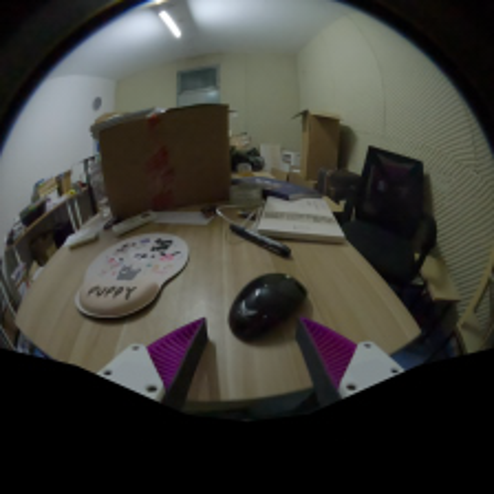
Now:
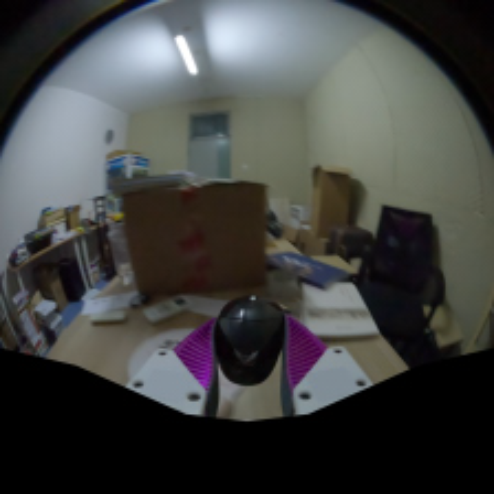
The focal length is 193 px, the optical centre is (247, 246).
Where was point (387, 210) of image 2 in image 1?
[373, 151]
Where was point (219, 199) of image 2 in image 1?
[181, 119]
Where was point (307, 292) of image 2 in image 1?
[270, 201]
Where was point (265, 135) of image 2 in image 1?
[255, 85]
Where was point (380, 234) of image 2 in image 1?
[365, 173]
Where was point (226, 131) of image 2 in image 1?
[215, 83]
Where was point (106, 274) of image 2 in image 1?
hidden
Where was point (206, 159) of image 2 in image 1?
hidden
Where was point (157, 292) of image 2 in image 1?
[129, 214]
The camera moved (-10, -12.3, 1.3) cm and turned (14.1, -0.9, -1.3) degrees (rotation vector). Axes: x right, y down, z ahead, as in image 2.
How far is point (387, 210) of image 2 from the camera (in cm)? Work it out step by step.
Match in image 1: (373, 151)
Lens distortion: too large to triangulate
Depth ≈ 109.9 cm
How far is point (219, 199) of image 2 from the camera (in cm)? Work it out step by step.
Match in image 1: (181, 119)
Lens distortion: too large to triangulate
Depth ≈ 51.4 cm
